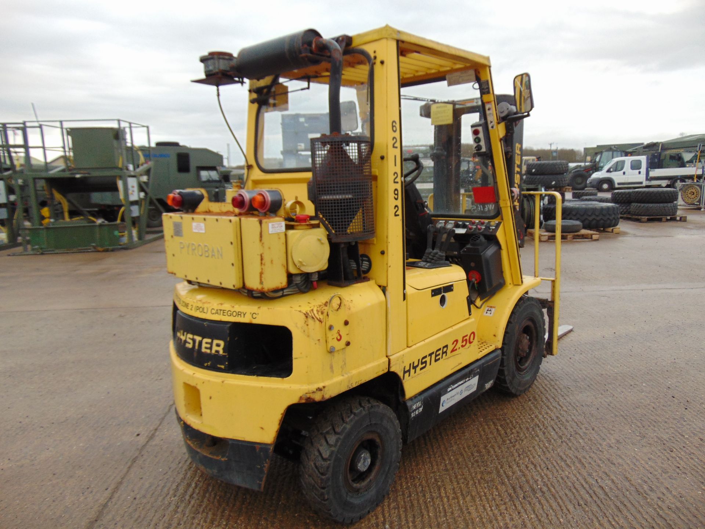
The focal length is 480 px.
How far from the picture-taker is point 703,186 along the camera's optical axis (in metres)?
19.0

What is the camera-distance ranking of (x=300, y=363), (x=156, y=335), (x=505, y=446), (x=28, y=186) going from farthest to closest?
(x=28, y=186) → (x=156, y=335) → (x=505, y=446) → (x=300, y=363)

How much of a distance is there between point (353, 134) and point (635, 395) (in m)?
3.25

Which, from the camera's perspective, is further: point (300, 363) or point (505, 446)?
point (505, 446)

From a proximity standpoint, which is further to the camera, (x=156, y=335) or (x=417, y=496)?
(x=156, y=335)

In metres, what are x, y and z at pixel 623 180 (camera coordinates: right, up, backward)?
(14.17, 4.39, -25.20)

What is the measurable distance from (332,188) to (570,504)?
219 centimetres

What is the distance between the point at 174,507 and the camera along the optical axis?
2754mm

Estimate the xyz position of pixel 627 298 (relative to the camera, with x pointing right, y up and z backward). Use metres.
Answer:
(3.86, -0.48, -6.76)

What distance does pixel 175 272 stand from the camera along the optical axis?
2.74 metres

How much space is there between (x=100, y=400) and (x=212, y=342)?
7.58 ft

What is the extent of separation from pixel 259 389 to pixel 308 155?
1.45 m

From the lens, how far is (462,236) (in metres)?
3.81

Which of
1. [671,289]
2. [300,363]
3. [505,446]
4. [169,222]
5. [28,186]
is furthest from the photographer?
[28,186]

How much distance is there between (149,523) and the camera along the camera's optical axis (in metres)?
2.63

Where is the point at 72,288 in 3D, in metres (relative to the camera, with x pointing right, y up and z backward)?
(-4.75, -0.41, -8.16)

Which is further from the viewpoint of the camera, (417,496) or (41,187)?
(41,187)

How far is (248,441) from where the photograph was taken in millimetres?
2357

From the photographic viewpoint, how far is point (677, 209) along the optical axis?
1800cm

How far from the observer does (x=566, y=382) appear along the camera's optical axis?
4250mm

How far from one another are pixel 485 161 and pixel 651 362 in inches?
107

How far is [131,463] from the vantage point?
3191 mm

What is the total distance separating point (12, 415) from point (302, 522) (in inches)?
109
